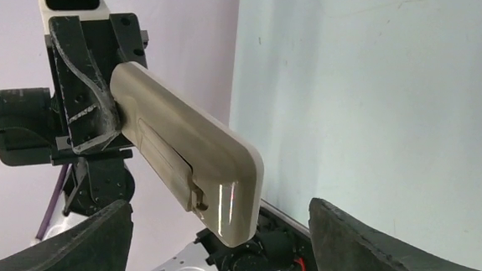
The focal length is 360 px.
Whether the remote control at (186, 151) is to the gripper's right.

no

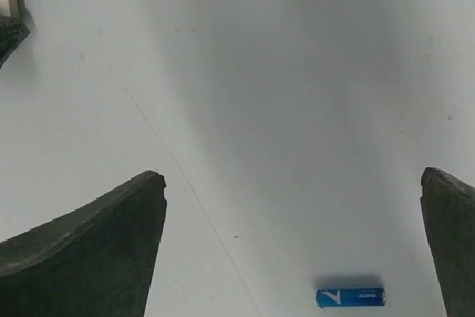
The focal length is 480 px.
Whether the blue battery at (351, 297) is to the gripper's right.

yes

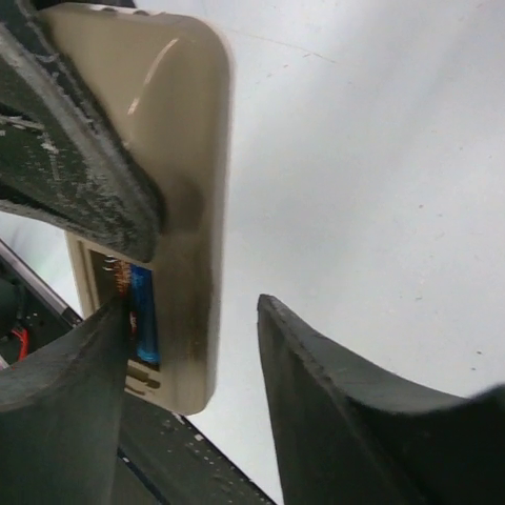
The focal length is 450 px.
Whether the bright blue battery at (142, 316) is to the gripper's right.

no

